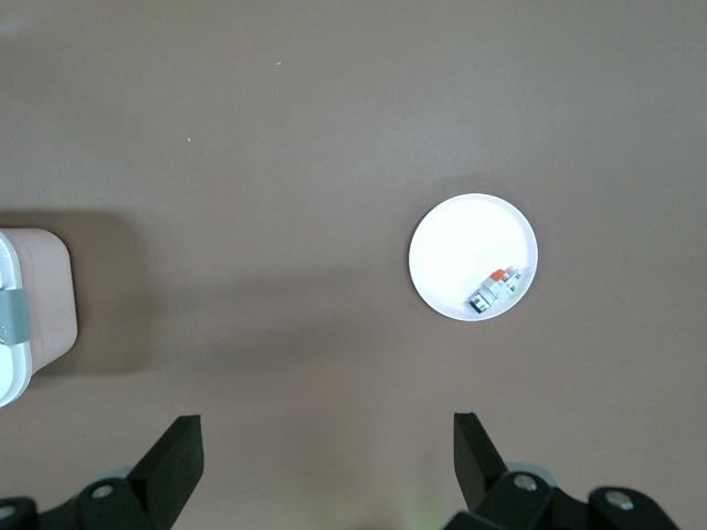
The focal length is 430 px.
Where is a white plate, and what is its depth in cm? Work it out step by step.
Location: (475, 234)
Edges: (409, 257), (537, 257)
Size in the image = 537 - 409 = 128 px
Physical size ≈ 18.6 cm
Distance from the camera = focal length × physical size / size in the image = 430 × 18.6 / 128 = 62.5 cm
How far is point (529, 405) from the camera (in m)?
0.663
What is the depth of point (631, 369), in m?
0.650
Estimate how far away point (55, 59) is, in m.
0.604
